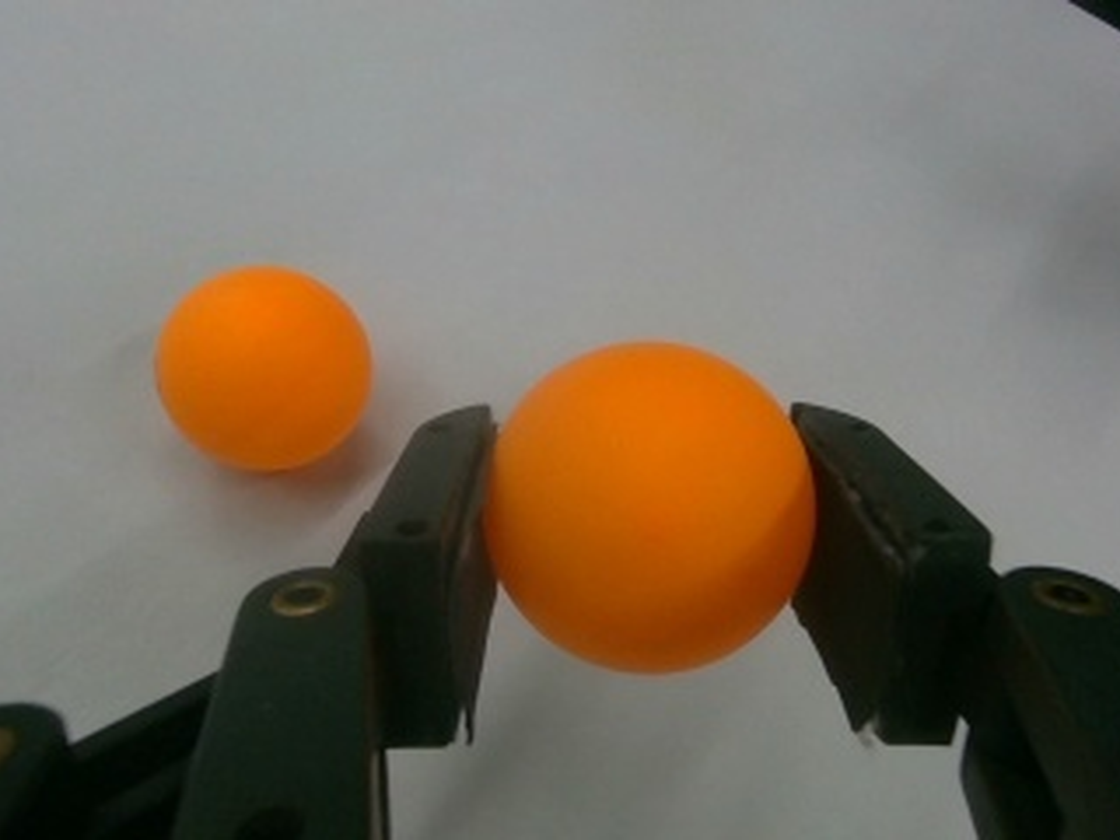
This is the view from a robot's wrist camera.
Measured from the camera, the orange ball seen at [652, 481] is 2.8 inches away.
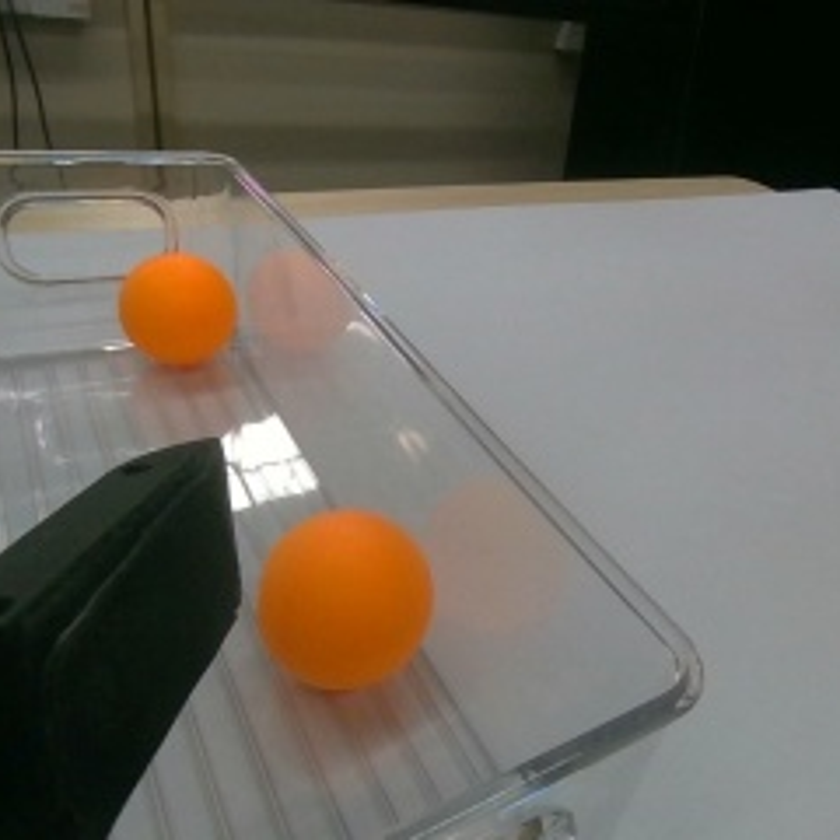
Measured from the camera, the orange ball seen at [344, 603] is 6.2 inches away.
